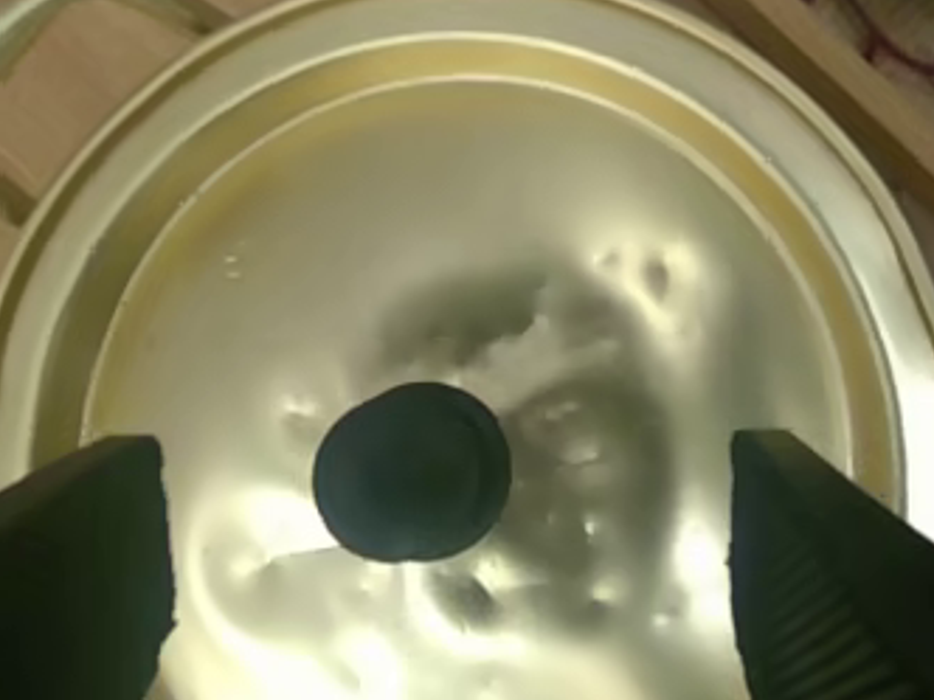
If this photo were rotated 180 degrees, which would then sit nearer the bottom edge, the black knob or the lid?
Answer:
the lid
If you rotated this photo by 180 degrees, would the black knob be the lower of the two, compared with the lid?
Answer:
no
